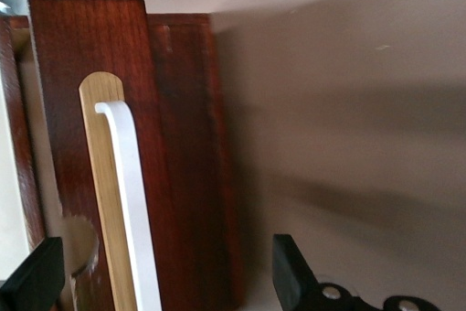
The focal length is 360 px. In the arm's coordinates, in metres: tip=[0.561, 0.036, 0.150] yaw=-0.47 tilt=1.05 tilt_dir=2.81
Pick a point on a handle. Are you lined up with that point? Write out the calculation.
Handle: at (136, 206)
Spot straight below the gripper: (359, 158)
Gap right in the picture ≈ -0.052 m
Gap up in the picture ≈ -0.020 m
Picture right, in the arm's axes = (cos(yaw), sin(yaw)) = (cos(-0.47), sin(-0.47)) = (0.892, -0.453)
Picture up, in the arm's axes = (-sin(yaw), cos(yaw)) = (0.453, 0.892)
Move = gap right × picture right + gap up × picture up = -0.052 × (0.892, -0.453) + (-0.020) × (0.453, 0.892) = (-0.055, 0.006) m
Target = tip + move = (0.561, 0.036) + (-0.055, 0.006) = (0.506, 0.042) m
Distance to move = √((-0.055)² + 0.006²) = 0.055 m
Lined up (within 0.02 m)? 0.055 ≥ 0.02, so no
